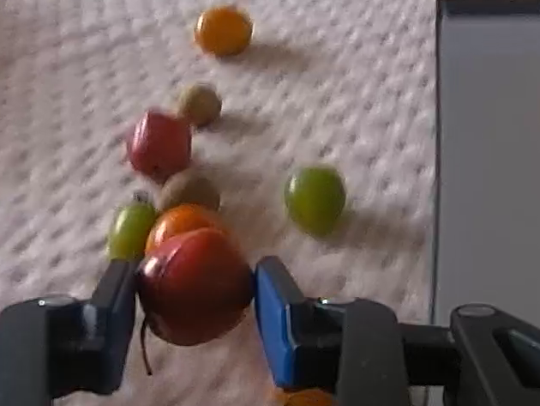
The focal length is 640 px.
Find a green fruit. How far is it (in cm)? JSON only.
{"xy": [316, 196], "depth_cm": 26.2}
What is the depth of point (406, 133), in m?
0.31
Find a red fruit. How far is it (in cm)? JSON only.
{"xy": [197, 281], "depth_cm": 13.3}
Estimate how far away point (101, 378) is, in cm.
9.6
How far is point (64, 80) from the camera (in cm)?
43.6
